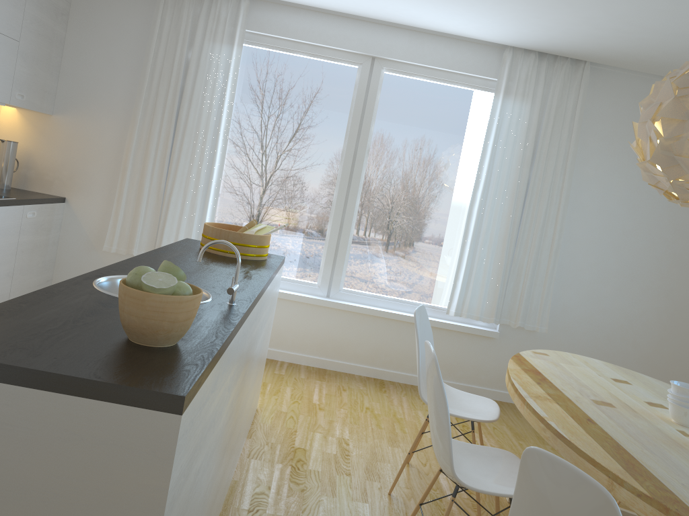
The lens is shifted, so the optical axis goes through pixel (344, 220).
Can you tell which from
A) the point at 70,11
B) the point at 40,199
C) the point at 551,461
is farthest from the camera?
the point at 70,11

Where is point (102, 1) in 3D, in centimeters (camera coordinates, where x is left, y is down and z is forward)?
(183, -165, 449)

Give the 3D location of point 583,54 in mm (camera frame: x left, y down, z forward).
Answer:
(-1738, -1209, 4339)

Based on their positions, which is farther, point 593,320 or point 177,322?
point 593,320

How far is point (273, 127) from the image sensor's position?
183 inches

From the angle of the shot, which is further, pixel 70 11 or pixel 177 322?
pixel 70 11

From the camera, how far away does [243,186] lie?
468 cm

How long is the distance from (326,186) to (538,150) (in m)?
1.65

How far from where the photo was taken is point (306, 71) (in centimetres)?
464

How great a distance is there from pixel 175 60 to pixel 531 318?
131 inches

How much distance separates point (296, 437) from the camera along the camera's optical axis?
3.34m

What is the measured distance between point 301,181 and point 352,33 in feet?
3.92

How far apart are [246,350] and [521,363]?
1458mm

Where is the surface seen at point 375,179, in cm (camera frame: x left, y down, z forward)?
(-24, -33, 469)

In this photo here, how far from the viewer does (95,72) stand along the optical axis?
452 cm

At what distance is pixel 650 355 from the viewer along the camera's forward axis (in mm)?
4713

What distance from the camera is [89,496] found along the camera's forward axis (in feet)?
3.96

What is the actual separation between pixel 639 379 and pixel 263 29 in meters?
3.45

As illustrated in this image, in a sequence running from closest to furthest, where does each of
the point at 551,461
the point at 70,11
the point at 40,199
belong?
1. the point at 551,461
2. the point at 40,199
3. the point at 70,11

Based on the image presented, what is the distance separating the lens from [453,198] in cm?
471

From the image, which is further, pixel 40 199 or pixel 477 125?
pixel 477 125

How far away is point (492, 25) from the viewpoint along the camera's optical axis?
406cm

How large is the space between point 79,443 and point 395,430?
9.14 feet
